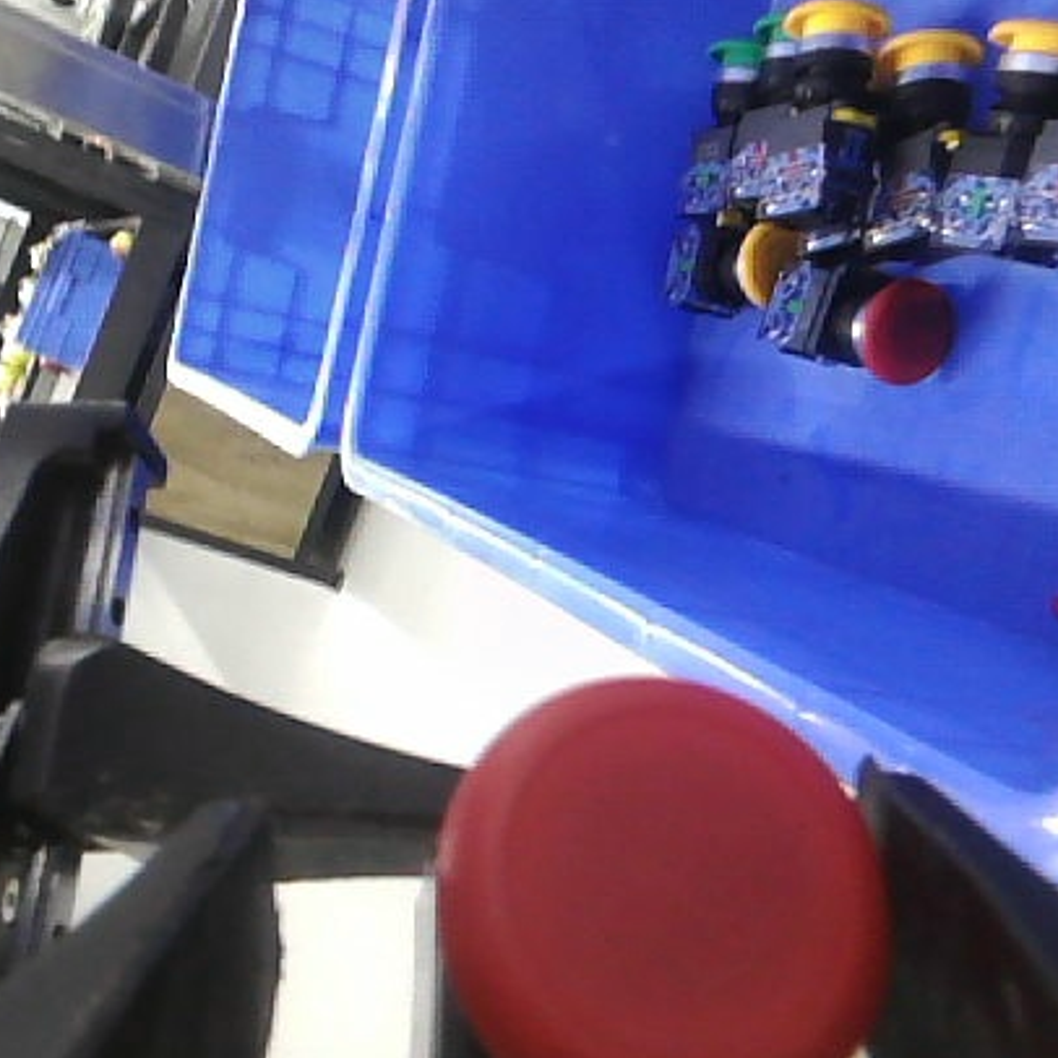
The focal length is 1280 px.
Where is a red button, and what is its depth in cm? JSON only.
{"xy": [665, 921], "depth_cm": 10.1}
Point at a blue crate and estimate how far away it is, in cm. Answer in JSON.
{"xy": [829, 543], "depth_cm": 50.9}
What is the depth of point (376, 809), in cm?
15.8
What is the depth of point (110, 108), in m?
0.943
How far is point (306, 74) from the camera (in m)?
0.949
